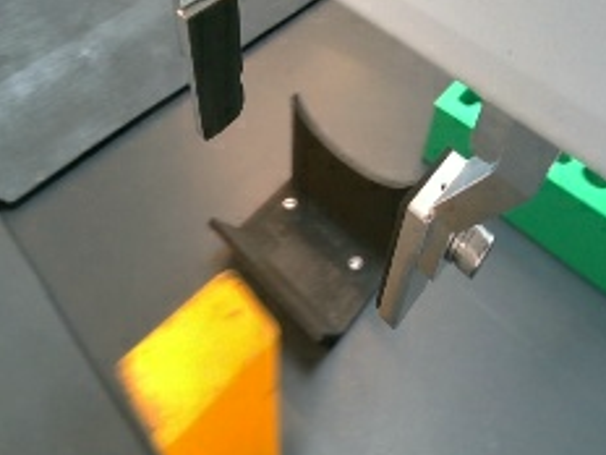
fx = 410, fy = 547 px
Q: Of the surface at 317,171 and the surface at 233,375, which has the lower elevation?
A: It's the surface at 317,171.
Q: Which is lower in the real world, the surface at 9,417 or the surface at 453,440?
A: The surface at 453,440 is lower.
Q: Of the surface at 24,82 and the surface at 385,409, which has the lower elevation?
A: The surface at 385,409 is lower.
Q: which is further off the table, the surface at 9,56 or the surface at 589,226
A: The surface at 9,56 is higher.
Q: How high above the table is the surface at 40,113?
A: It's 36 millimetres up.
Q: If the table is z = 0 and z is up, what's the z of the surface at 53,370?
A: It's 30 millimetres up.
